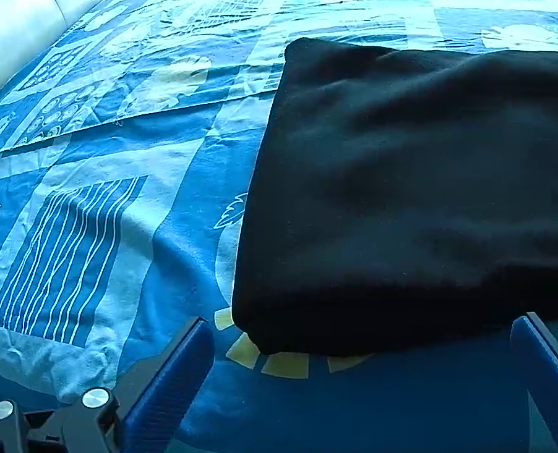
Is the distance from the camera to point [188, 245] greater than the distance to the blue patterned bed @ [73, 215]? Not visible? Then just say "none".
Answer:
no
